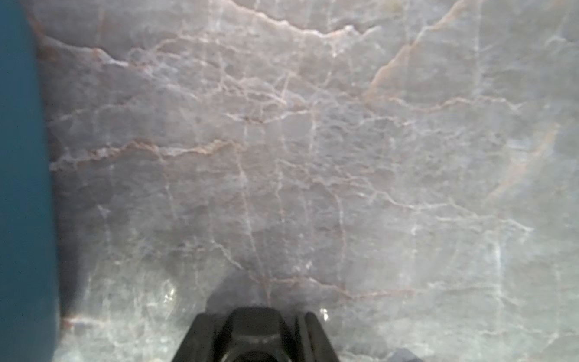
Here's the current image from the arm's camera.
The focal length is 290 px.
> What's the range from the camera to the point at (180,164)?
The camera is separated from the point at (180,164) by 8.2 cm.
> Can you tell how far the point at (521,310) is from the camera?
The image puts the point at (521,310) at a depth of 10.7 cm.
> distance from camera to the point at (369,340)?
The scene depth at the point at (369,340) is 10.3 cm.
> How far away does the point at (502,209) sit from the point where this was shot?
Looking through the camera, the point at (502,209) is about 9.8 cm away.
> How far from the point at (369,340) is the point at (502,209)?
The point at (369,340) lies at a distance from the point at (502,209) of about 5.6 cm.
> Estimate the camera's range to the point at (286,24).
The depth of the point at (286,24) is 7.8 cm.
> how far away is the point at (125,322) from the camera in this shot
The point at (125,322) sits 9.0 cm from the camera.
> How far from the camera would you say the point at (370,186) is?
The depth of the point at (370,186) is 9.1 cm.
